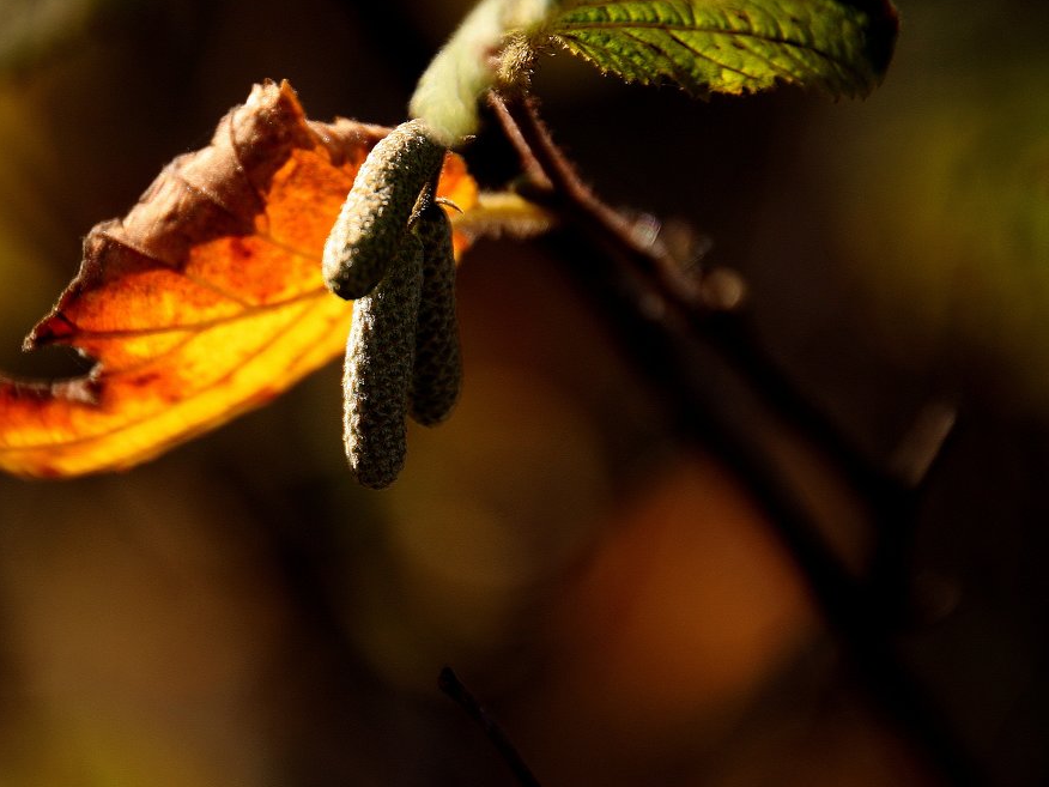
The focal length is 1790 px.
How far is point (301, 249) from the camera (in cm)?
18.0
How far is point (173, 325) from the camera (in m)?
0.182
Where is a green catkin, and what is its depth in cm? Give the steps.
Location: (382, 369)
Opposite edges: (365, 484), (402, 229)
Apparent size = √((402 - 365)² + (484 - 229)²) = 258 px
Real size ≈ 2.2 cm
Depth = focal length × real size / apparent size = 1790 × 2.2 / 258 = 15.3 cm
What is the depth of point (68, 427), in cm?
18.5
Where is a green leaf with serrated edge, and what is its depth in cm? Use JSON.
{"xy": [677, 20], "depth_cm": 15.9}
